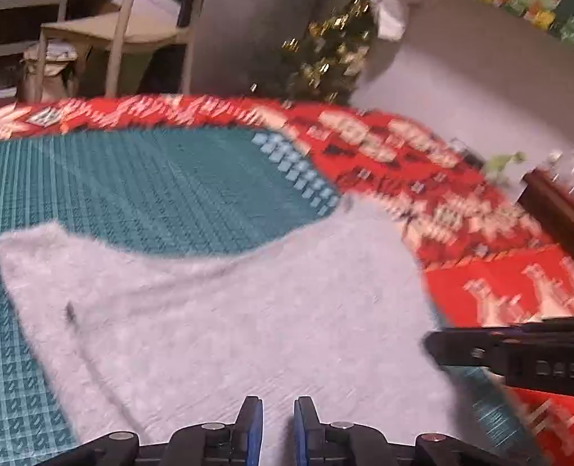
Input: Can you tell if the point at (548, 258) is closer to the camera than the point at (521, 155)?
[A] No
[B] Yes
Output: B
Input: How far into the scene is the point at (510, 446), counting from the camera?
[A] 20.6 cm
[B] 13.2 cm
Output: A
Input: Tell me if the point at (16, 164) is nearer to the camera than 60 cm.
[A] No
[B] Yes
Output: B
Input: Distance of the point at (363, 8) from the lens?
[A] 248.4 cm
[B] 79.1 cm
[C] 140.2 cm
[D] 44.6 cm
Output: C
Input: am i right that the point at (356, 183) is further from camera than the point at (83, 205)
[A] No
[B] Yes
Output: B
Input: Let me check the distance from the point at (363, 8) to the point at (356, 183).
[A] 62.9 cm
[B] 30.5 cm
[C] 129.9 cm
[D] 14.7 cm
Output: C
Input: How far is the point at (510, 446) away from the point at (548, 258)?
[A] 31.0 cm
[B] 66.7 cm
Output: A
